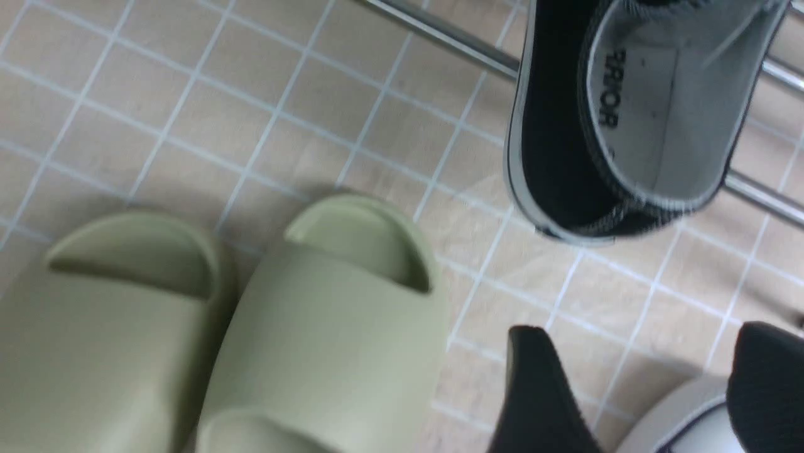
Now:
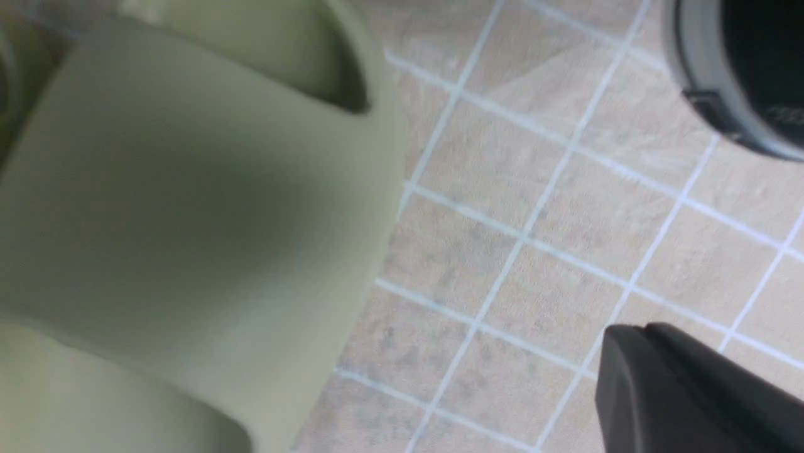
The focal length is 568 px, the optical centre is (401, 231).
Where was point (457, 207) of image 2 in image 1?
[482, 352]
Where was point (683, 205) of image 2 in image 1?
[631, 349]
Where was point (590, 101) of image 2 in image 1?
[563, 282]
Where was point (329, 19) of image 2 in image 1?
[405, 238]
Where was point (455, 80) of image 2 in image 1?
[477, 270]
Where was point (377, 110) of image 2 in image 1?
[435, 291]
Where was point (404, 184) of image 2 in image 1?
[448, 335]
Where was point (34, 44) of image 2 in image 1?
[226, 254]
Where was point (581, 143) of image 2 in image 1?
[560, 309]
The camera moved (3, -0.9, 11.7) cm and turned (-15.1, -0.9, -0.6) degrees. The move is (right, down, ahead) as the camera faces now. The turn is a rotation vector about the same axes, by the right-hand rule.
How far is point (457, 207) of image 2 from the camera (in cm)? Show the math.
Match in image 1: (482, 352)
Lens distortion: small
Without the rotation = (482, 352) rotated by (15.1, 0.9, 0.6) degrees = (489, 201)
Parallax in x = 489 - 457 = 32 px
Pixels from centre = 489 - 401 = 88 px
Depth = (focal length * move right - pixels from centre * move ahead) / parallax = (568 * 3 - 88 * 11.7) / 32 = (1704 - 1029.6) / 32 = 674.4 / 32 = 21.1 cm
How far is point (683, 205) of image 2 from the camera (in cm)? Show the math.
Match in image 1: (631, 349)
Lens distortion: small
Without the rotation = (631, 349) rotated by (15.1, 0.9, 0.6) degrees = (636, 200)
Parallax in x = 636 - 683 = -47 px
Pixels from centre = 636 - 401 = 235 px
Depth = (focal length * move right - pixels from centre * move ahead) / parallax = (568 * 3 - 235 * 11.7) / (-47) = (1704 - 2749.5) / (-47) = -1045.5 / (-47) = 22.2 cm
